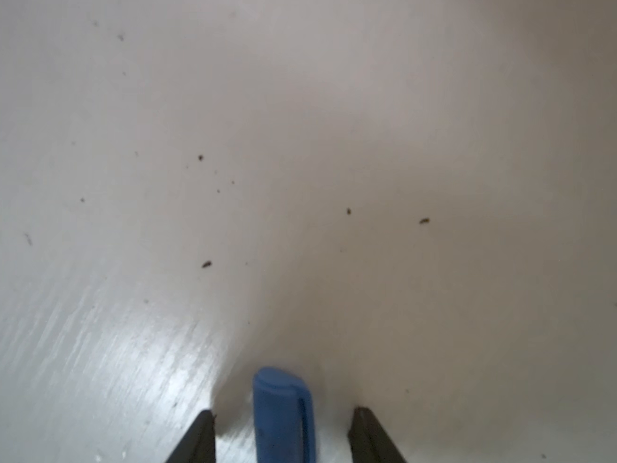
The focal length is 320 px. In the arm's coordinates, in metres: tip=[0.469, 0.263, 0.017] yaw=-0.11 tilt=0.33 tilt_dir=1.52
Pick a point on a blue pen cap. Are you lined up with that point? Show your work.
Blue pen cap: at (282, 452)
Where the gripper would land: (280, 427)
Offset right in the picture ≈ 0.001 m
Offset up in the picture ≈ -0.004 m
Picture right, in the arm's axes = (cos(yaw), sin(yaw)) = (cos(-0.11), sin(-0.11)) = (0.994, -0.110)
Picture up, in the arm's axes = (-sin(yaw), cos(yaw)) = (0.110, 0.994)
Move = offset right × picture right + offset up × picture up = 0.001 × (0.994, -0.110) + (-0.004) × (0.110, 0.994) = (0.001, -0.004) m
Target = tip + move = (0.469, 0.263) + (0.001, -0.004) = (0.470, 0.259) m
Length of the move = √(0.001² + (-0.004)²) = 0.004 m
Lined up (within 0.02 m)? 0.004 < 0.02, so yes
